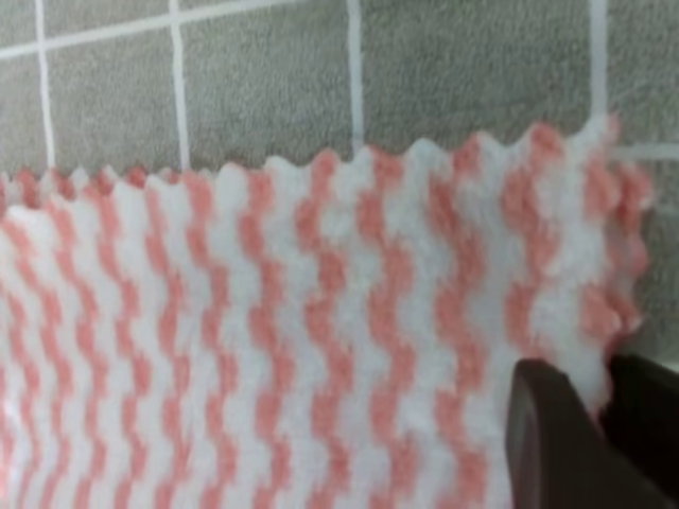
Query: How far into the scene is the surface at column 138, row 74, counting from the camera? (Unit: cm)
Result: Roughly 16.4 cm.
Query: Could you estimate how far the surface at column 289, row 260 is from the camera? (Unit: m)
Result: Roughly 0.145 m.
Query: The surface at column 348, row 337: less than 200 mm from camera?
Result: Yes.
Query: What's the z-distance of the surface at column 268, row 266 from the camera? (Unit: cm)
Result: Roughly 14.8 cm.
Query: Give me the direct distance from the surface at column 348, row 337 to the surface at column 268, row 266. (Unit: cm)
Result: Roughly 2.5 cm.
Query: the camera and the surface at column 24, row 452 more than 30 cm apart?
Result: No.
